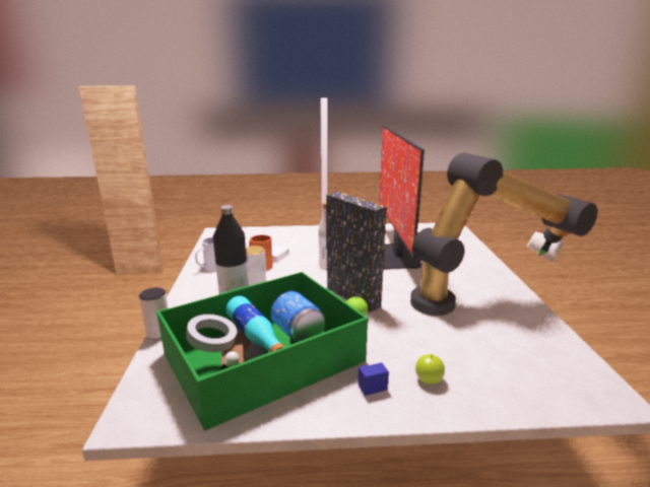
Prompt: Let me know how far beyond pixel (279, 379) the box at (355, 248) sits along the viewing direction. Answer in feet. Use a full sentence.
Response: Relative to the camera, the box at (355, 248) is deeper than pixel (279, 379) by 1.1 feet.

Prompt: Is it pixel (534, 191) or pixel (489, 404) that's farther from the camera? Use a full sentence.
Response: Between pixel (534, 191) and pixel (489, 404), the one lying at greater depth is pixel (534, 191).

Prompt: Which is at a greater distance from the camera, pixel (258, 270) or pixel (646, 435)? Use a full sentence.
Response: Depth comparison of pixel (258, 270) and pixel (646, 435): the farther is pixel (646, 435).

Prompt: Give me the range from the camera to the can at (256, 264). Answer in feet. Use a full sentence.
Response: The camera is separated from the can at (256, 264) by 4.5 feet.

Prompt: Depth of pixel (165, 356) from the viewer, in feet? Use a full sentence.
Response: In this image, the depth of pixel (165, 356) is roughly 3.6 feet.

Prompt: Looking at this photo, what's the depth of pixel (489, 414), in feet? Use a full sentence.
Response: The depth of pixel (489, 414) is 3.0 feet.

